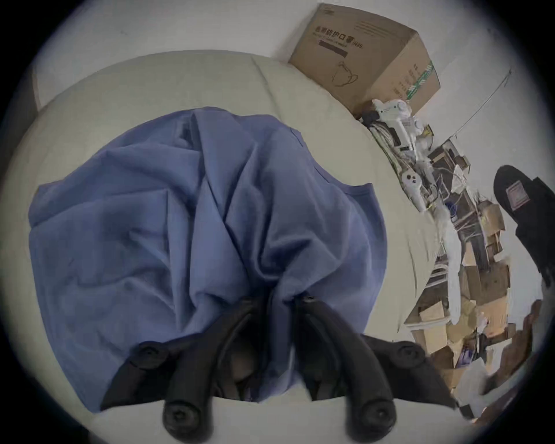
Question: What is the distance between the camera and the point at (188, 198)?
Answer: 5 in from the camera.

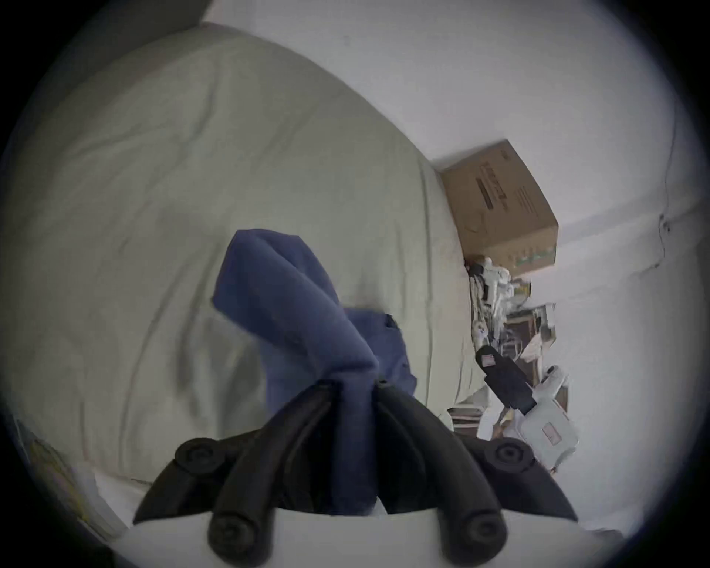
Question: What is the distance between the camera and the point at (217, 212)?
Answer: 8 in from the camera.

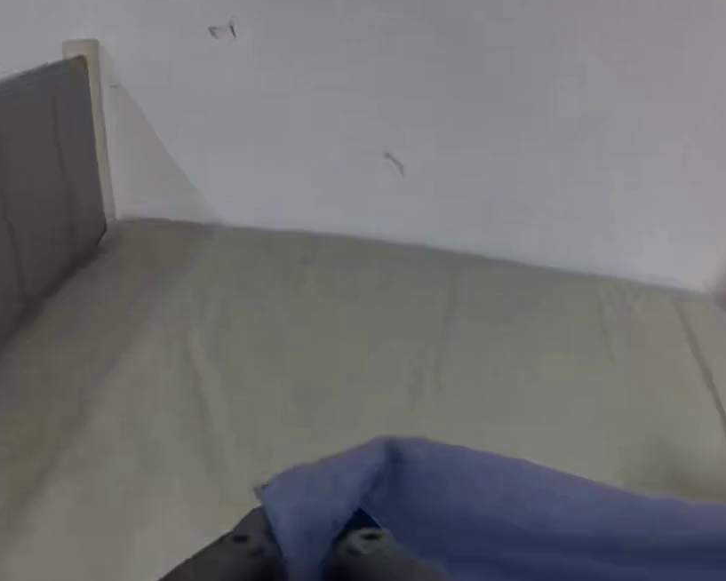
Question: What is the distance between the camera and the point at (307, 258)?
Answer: 37 in from the camera.

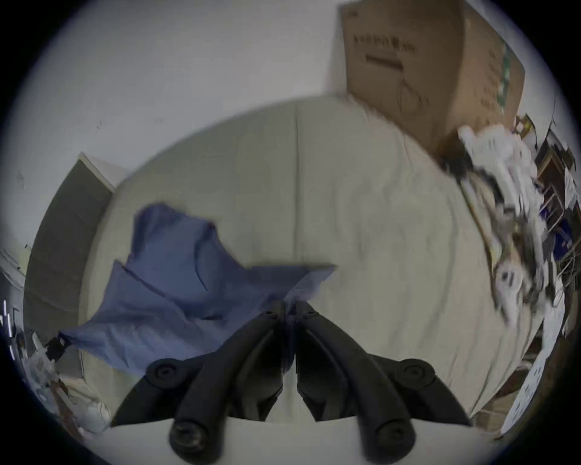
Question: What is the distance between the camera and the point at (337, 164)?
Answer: 14 in from the camera.

